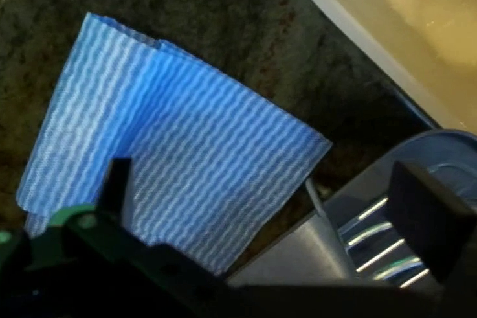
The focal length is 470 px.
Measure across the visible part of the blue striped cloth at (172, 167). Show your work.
True span: about 17.0 cm
Endpoints: (45, 116), (277, 210)
Span in pixels = sqrt((277 - 45)^2 + (210 - 116)^2) = 250 px
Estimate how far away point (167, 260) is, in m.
0.094
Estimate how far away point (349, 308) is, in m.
0.090
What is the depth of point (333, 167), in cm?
32.8
